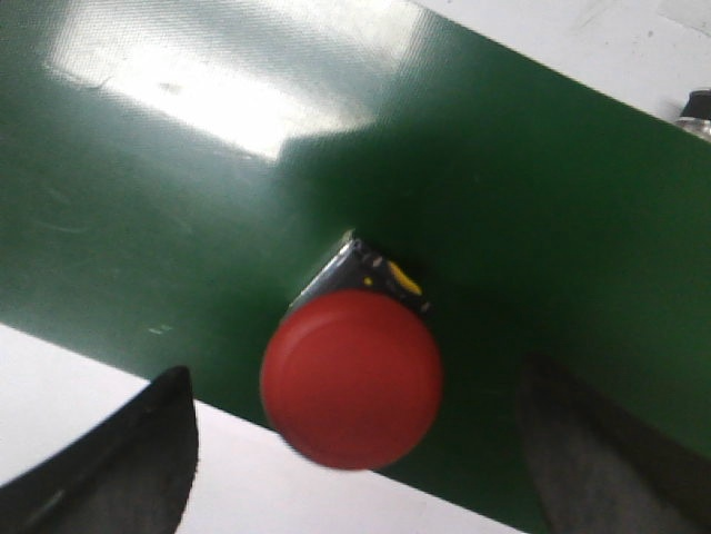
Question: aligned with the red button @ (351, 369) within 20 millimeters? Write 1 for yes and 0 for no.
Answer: 1

